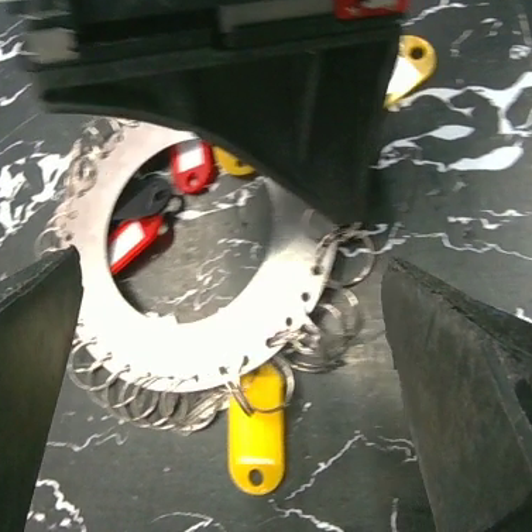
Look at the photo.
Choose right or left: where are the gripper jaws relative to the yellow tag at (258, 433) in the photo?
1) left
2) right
1
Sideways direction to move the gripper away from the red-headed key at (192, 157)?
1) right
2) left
1
